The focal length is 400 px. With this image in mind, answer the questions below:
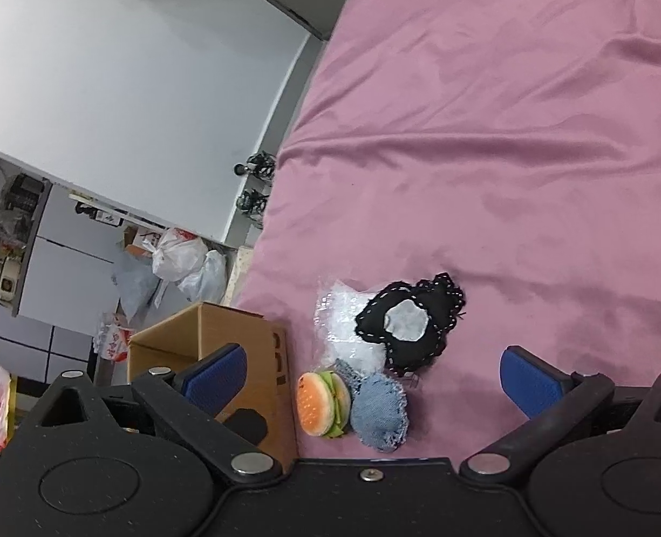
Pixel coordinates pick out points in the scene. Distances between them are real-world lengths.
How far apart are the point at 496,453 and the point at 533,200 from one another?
0.193 m

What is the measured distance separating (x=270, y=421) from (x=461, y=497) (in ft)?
0.908

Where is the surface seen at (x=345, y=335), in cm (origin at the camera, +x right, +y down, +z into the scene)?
(1.0, 4.5, 26.7)

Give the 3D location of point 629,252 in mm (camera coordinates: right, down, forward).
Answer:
(148, -7, 161)

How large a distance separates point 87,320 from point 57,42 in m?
1.681

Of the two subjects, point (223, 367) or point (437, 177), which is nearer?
point (223, 367)

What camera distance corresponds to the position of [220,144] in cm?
129.1

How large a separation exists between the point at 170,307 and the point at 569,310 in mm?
1763

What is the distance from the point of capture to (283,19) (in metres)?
1.319

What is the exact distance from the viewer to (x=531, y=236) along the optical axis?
211mm

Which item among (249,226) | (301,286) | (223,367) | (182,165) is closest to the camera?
(223,367)

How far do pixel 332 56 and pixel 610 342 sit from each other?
1.384 ft

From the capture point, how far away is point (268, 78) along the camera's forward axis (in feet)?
4.424

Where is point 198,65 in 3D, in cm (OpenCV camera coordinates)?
(-45.7, -66.5, 117.5)

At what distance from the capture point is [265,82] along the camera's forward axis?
1344 mm

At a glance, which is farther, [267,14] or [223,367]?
[267,14]

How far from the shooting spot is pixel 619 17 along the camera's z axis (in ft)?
0.592

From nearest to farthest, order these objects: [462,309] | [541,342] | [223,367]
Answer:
[223,367], [541,342], [462,309]

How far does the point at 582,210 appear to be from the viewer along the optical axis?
0.188 m

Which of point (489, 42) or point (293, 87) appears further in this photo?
point (293, 87)

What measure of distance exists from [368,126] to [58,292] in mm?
2282

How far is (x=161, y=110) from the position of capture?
1.135 meters

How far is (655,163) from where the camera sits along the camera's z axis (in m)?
0.156
